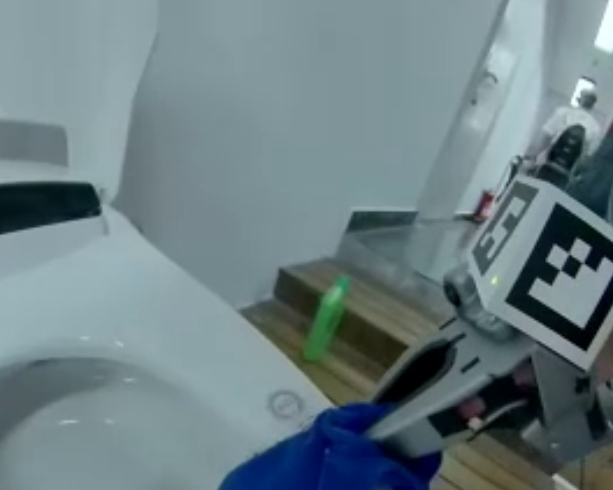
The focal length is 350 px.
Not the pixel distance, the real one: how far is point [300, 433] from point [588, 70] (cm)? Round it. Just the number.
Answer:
493
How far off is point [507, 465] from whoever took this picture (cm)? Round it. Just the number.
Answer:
69
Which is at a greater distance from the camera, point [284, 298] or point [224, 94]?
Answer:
point [284, 298]
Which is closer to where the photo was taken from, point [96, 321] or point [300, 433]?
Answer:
point [300, 433]
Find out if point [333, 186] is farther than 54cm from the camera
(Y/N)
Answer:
Y
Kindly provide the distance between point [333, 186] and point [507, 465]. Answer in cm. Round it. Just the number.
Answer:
97
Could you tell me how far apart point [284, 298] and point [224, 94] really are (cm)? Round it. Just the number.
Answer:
65
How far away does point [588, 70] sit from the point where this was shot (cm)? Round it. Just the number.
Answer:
332
